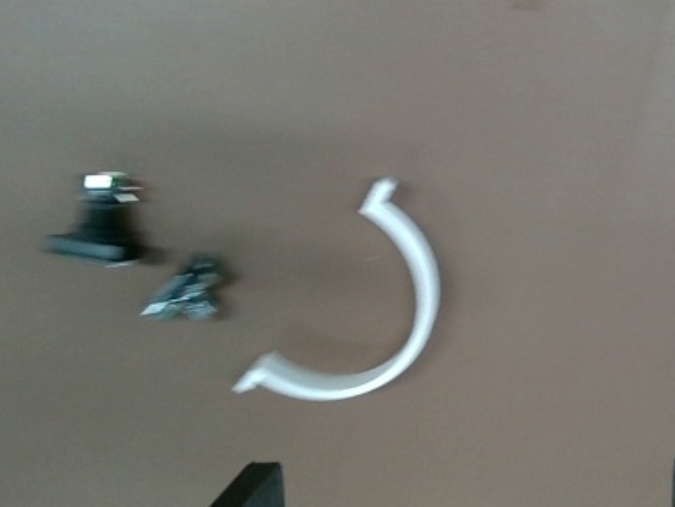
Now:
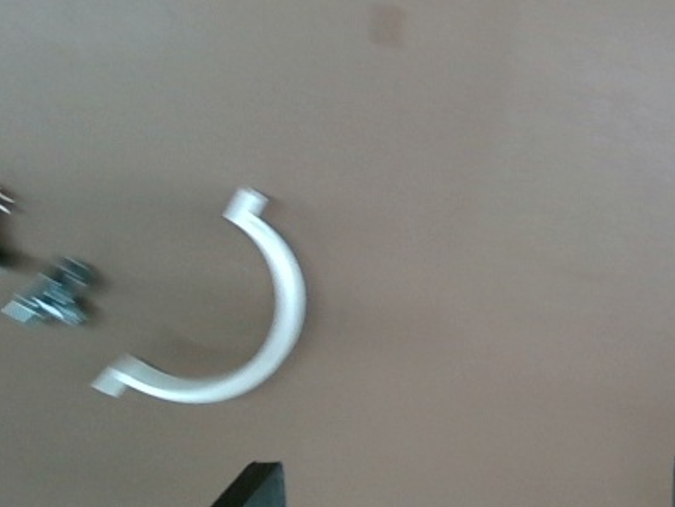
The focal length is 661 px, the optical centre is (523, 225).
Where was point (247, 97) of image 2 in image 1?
[377, 76]
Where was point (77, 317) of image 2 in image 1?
[212, 313]
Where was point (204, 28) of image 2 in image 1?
[330, 0]
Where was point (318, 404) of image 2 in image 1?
[457, 399]
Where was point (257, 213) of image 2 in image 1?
[389, 199]
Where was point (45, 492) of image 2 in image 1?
[190, 483]
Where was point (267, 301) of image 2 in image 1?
[406, 293]
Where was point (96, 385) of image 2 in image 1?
[232, 384]
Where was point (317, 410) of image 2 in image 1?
[455, 406]
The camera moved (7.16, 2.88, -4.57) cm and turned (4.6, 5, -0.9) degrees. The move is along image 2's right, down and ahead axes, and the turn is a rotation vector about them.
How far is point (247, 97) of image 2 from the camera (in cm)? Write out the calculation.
Match in image 1: (377, 76)
Lens distortion: small
With the camera's turn undone = (377, 76) rotated by (-4.6, -5, 0.9) degrees = (320, 125)
Parallax in x = 320 − 247 = 73 px
Pixels from centre = 320 − 523 = -203 px
Depth = (focal length × move right − pixels from centre × move ahead) ÷ parallax = (661 × 7.16 − (-203) × (-4.57)) ÷ 73 = (4732.76 − 927.71) ÷ 73 = 3805.05 ÷ 73 = 52.1 cm
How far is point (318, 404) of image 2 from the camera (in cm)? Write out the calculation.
Match in image 1: (457, 399)
Lens distortion: small
With the camera's turn undone = (457, 399) rotated by (-4.6, -5, 0.9) degrees = (392, 458)
Parallax in x = 392 − 318 = 74 px
Pixels from centre = 392 − 523 = -131 px
Depth = (focal length × move right − pixels from centre × move ahead) ÷ parallax = (661 × 7.16 − (-131) × (-4.57)) ÷ 74 = (4732.76 − 598.67) ÷ 74 = 4134.09 ÷ 74 = 55.9 cm
